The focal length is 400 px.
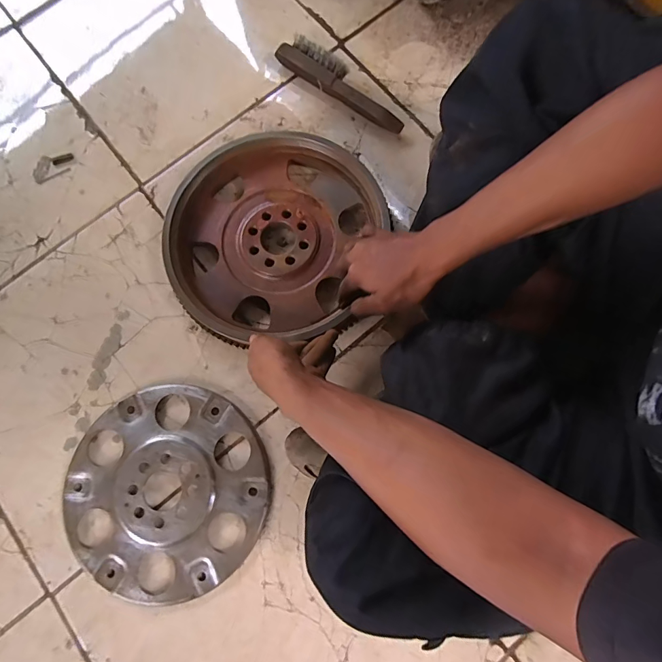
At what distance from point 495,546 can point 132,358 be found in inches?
20.40

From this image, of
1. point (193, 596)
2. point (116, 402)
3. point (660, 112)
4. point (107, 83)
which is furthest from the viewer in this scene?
point (107, 83)

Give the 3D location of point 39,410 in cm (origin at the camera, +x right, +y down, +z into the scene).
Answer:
(-40.5, 11.0, 57.2)

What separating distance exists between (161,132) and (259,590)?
0.684 meters

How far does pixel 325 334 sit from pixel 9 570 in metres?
0.507

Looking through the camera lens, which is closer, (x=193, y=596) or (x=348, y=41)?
(x=193, y=596)

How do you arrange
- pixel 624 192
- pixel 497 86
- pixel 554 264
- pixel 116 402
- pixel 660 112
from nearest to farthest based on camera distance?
pixel 660 112
pixel 624 192
pixel 497 86
pixel 554 264
pixel 116 402

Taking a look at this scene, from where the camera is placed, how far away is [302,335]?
1.726ft

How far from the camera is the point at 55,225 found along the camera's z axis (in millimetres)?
621

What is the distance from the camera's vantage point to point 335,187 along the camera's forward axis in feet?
1.949

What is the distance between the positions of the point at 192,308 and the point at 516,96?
1.464ft

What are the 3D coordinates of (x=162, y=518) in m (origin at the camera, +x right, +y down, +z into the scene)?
(-0.215, 0.241, 0.527)

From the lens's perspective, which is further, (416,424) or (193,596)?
(193,596)

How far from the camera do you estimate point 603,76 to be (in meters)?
0.358

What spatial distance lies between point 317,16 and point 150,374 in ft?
2.123

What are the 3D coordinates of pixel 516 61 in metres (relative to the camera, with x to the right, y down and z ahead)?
(0.176, -0.255, 0.368)

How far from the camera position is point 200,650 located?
50.7 cm

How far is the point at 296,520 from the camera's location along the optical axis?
0.527 meters

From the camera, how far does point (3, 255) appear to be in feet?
2.023

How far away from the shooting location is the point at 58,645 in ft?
1.702

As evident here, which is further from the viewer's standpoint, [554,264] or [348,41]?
[348,41]

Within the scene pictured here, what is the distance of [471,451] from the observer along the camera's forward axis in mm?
299

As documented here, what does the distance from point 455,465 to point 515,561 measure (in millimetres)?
67
